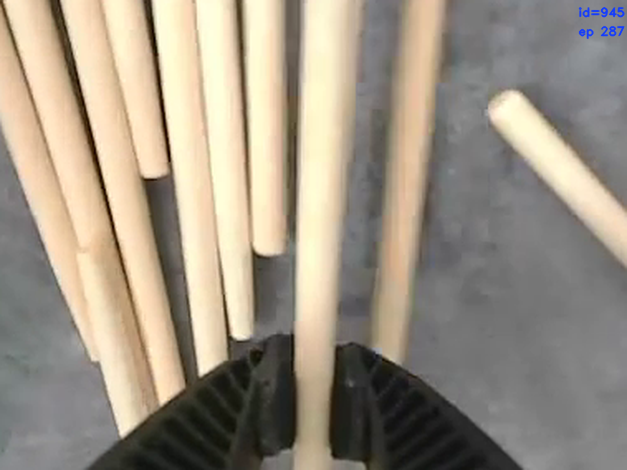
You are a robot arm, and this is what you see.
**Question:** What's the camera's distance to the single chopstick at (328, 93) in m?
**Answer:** 0.099

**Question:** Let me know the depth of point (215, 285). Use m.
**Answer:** 0.130

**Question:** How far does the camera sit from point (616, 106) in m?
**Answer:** 0.116

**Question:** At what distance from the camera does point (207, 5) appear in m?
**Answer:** 0.108

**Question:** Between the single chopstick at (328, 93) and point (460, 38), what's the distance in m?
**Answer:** 0.027

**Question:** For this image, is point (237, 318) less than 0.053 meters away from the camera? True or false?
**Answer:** False

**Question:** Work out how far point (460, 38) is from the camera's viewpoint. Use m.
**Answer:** 0.113

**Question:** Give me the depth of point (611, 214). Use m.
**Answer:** 0.121

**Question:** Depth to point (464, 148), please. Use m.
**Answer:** 0.120

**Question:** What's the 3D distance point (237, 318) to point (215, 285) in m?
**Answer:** 0.007

